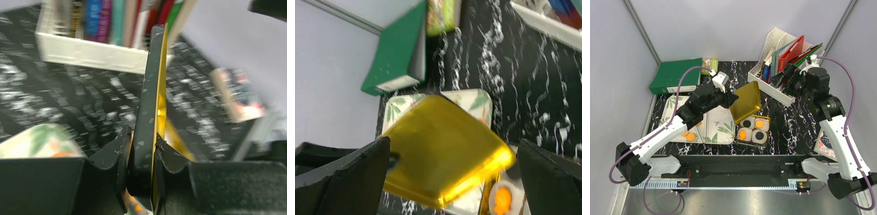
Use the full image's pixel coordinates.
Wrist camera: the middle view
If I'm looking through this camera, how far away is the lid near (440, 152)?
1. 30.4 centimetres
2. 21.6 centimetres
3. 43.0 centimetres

1.

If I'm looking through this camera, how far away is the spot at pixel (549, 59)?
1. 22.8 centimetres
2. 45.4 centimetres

2.

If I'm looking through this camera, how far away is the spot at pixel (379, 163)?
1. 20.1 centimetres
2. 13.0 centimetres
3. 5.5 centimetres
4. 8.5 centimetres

2.

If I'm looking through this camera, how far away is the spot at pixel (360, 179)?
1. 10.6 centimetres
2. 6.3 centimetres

1.

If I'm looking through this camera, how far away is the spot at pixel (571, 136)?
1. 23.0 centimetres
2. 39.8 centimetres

2.

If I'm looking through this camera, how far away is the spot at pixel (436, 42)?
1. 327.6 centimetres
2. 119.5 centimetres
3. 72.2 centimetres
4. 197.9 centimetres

3.

